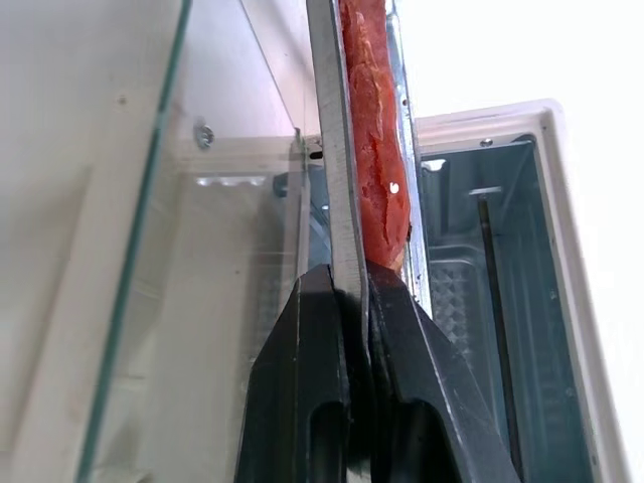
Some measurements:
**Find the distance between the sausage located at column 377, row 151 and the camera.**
9 cm

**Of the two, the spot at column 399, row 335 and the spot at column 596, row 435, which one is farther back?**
the spot at column 596, row 435

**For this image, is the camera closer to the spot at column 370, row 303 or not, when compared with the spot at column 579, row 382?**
yes

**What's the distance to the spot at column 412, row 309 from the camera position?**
7 cm

